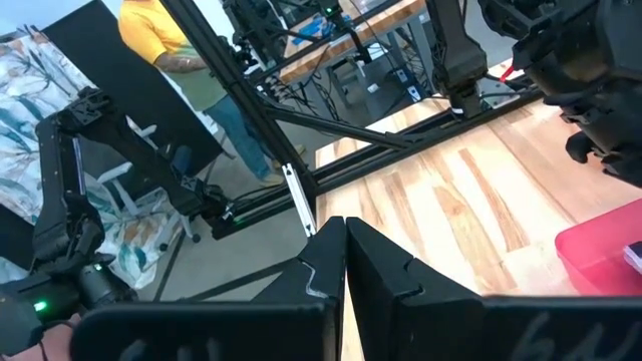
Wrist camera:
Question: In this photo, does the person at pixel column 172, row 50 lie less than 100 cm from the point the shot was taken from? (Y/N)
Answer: N.

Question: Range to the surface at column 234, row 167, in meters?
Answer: 3.212

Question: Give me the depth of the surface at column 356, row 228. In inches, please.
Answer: 3.7

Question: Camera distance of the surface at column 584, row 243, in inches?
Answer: 13.8

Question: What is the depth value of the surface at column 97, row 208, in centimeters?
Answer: 241.1

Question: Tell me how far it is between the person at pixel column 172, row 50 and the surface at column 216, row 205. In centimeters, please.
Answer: 137.1

